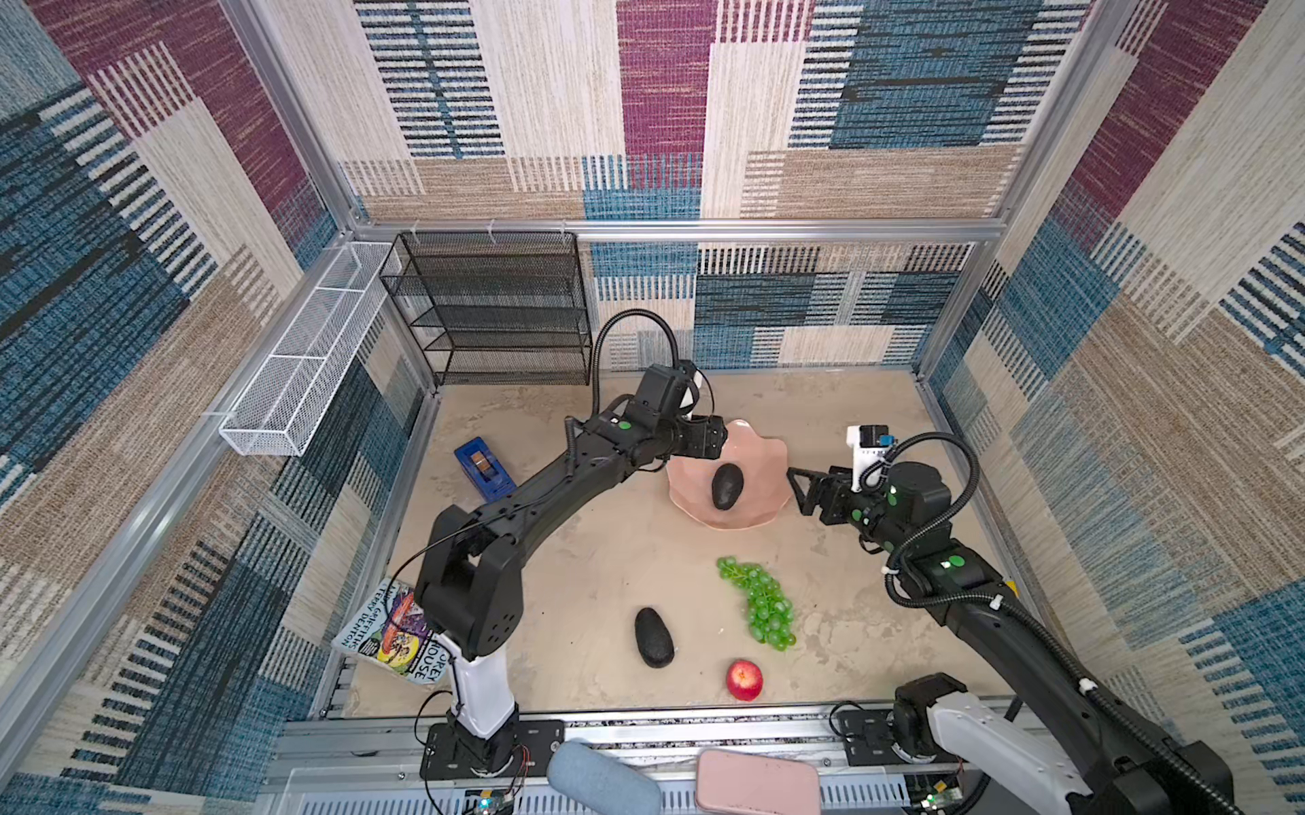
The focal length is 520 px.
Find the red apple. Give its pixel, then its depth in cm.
(744, 678), 76.4 cm
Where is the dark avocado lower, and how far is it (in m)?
(654, 642), 0.797 m
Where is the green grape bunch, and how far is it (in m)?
(771, 617), 0.829 m
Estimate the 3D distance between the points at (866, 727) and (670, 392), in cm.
57.3
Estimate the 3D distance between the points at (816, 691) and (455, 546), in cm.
60.1
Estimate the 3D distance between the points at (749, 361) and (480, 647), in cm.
94.0
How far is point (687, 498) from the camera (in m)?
0.989
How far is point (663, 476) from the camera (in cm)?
99.3
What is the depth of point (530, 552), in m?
0.524
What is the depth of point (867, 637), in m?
0.850
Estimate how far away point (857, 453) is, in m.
0.707
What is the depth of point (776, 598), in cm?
85.2
